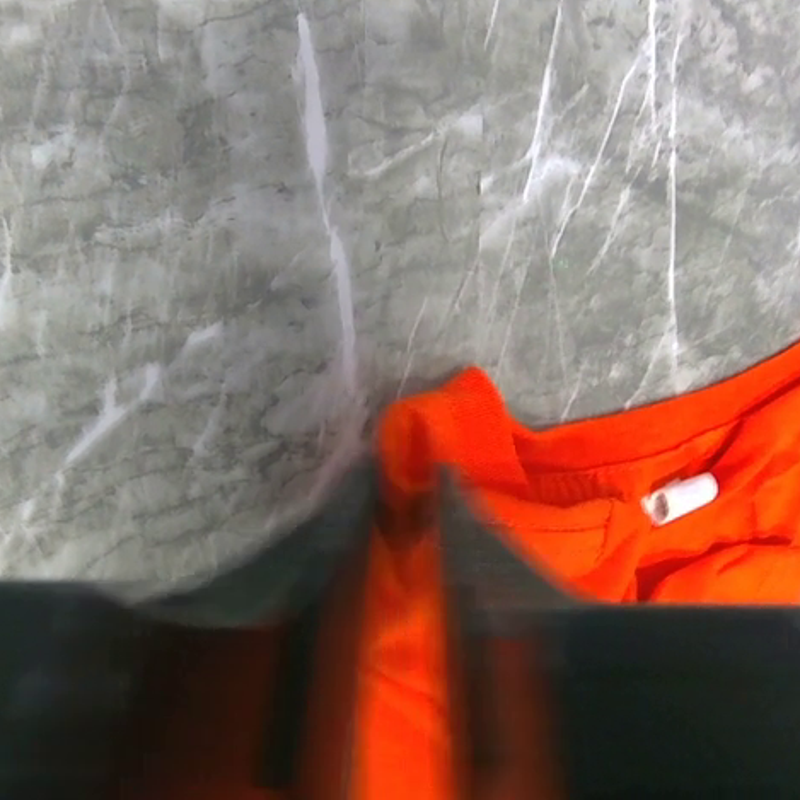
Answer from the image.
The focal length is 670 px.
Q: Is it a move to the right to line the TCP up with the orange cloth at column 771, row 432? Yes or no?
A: yes
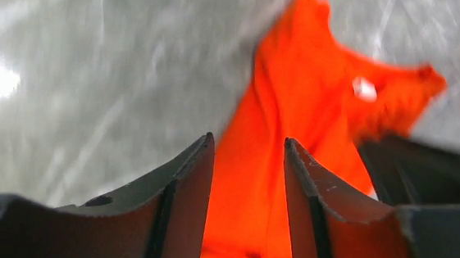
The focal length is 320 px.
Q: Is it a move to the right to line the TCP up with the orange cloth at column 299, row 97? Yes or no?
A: yes
